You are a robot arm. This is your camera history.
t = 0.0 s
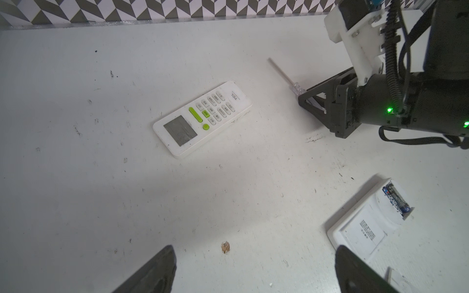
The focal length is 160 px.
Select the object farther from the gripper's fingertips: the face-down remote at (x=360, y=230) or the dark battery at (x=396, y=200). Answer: the dark battery
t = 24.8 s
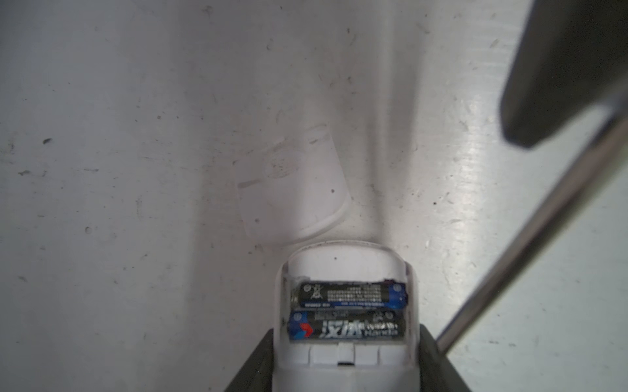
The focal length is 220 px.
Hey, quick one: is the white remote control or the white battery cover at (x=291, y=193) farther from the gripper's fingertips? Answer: the white battery cover
